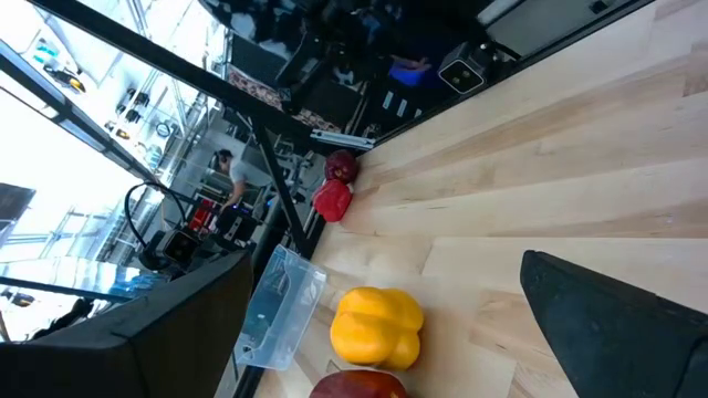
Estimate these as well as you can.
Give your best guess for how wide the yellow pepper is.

Around 7.6 cm, I'd say.

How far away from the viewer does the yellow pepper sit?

Its depth is about 30.0 cm.

